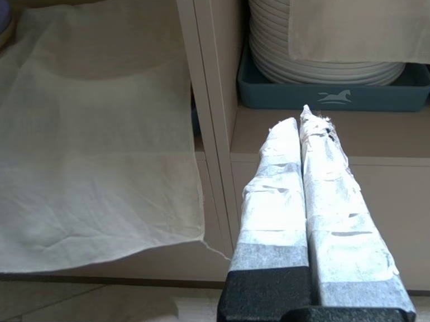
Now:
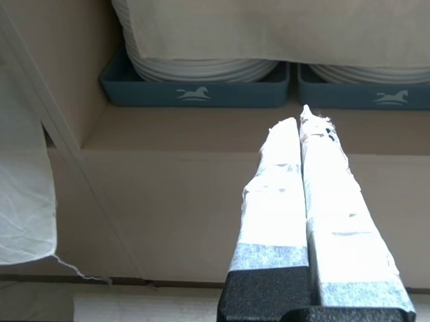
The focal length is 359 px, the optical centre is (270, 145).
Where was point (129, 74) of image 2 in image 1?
[257, 76]
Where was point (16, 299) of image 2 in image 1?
[106, 302]
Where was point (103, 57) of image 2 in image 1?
[237, 58]
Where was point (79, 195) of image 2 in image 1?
[213, 198]
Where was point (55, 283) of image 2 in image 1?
[143, 286]
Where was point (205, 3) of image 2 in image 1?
[375, 5]
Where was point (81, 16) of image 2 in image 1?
[232, 16]
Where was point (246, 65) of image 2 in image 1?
[391, 68]
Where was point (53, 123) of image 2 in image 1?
[212, 125]
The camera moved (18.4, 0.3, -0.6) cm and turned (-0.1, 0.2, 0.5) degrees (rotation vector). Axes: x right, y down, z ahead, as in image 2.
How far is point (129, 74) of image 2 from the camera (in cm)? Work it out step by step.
Match in image 1: (257, 76)
Lens distortion: small
Without the rotation = (257, 76) rotated by (0.1, -0.2, -0.5) degrees = (255, 75)
Parallax in x = 255 - 129 = 126 px
Pixels from centre = 255 - 270 = -15 px
Depth = (focal length * move right - pixels from centre * move ahead) / parallax = (359 * 18.4 - (-15) * (-0.6)) / 126 = (6605.6 - 9) / 126 = 6596.6 / 126 = 52.4 cm
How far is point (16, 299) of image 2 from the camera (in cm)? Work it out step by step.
Match in image 1: (106, 302)
Lens distortion: too large to triangulate
Depth ≈ 70.8 cm
